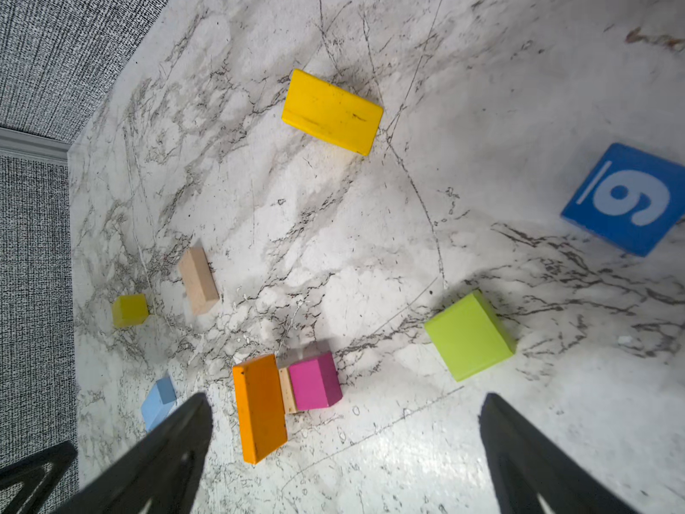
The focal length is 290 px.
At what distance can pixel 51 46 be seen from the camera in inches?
17.24

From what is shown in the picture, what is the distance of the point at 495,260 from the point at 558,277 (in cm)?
2.6

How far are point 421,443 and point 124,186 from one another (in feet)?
1.64

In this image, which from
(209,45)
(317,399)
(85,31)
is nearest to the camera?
(317,399)

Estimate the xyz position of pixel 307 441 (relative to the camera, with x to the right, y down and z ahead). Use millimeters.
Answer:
(-26, 128, 220)

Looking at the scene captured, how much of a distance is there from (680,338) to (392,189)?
0.14 m

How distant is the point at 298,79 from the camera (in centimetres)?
16.6

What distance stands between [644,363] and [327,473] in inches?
7.54

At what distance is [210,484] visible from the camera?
300mm

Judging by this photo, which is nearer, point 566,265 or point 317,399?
point 566,265

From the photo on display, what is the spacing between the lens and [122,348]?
0.44 m

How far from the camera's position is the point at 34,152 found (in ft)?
2.07

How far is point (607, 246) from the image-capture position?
118 millimetres

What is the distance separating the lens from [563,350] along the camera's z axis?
0.13m

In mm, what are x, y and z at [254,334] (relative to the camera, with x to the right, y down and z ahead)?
(-77, 63, 255)

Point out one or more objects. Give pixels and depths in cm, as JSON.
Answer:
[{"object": "dark blue numbered cube", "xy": [635, 198], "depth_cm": 10.2}]

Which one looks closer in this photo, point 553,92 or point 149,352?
point 553,92

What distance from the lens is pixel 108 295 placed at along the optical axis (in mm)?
479
